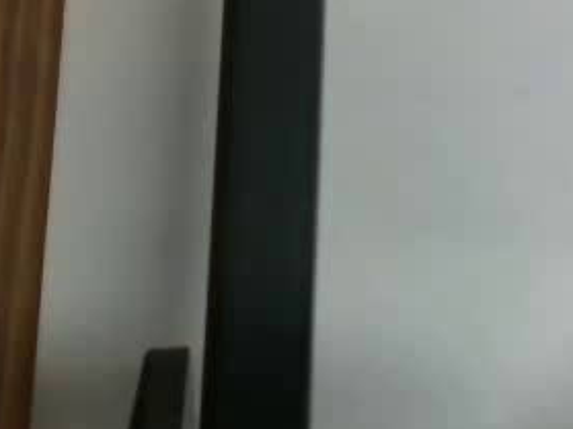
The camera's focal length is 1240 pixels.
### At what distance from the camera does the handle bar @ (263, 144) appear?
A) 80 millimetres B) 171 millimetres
B

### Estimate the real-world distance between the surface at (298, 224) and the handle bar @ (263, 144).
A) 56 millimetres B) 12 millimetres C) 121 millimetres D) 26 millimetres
B

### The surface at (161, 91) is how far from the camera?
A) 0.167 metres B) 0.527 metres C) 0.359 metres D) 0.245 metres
D

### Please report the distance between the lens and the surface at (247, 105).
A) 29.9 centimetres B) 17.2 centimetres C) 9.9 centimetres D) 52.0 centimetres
B

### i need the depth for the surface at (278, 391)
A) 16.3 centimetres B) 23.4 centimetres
A

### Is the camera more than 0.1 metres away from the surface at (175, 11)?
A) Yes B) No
A

